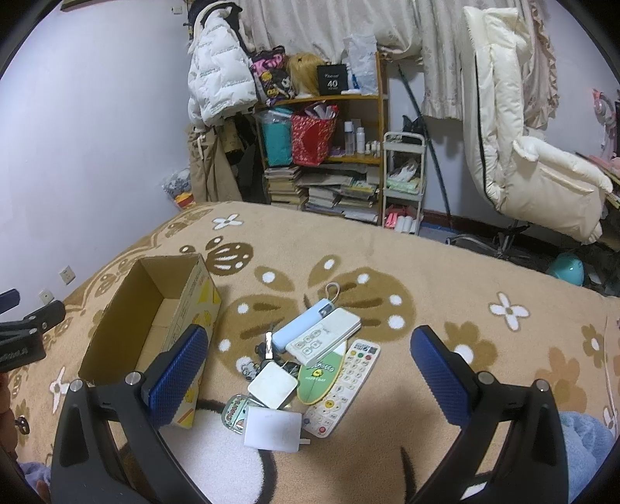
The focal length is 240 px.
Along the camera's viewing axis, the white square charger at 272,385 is ten inches out.
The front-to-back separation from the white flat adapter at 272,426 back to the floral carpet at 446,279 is seven inches.
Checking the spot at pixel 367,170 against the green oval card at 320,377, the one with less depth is the green oval card at 320,377.
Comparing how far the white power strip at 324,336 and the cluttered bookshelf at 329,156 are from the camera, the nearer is the white power strip.
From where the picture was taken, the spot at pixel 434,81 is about thirty-one inches away.
